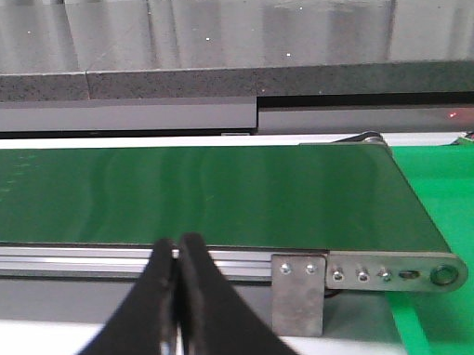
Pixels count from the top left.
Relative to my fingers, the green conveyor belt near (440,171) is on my right.
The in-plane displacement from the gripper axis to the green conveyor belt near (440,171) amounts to 26.8 cm to the right and 11.9 cm down.
